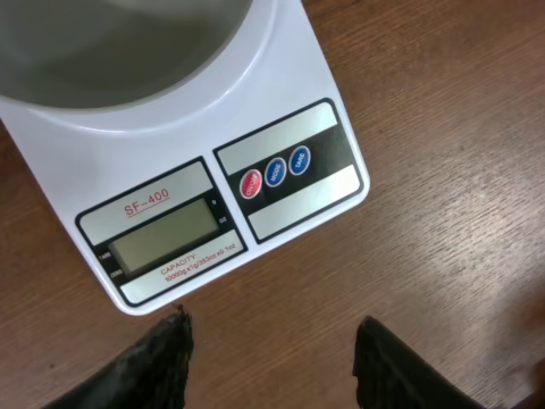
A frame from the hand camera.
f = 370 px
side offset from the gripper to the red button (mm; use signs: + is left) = 15
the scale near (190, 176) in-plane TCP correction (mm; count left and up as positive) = 44, 4
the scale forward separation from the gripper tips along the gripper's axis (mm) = 101
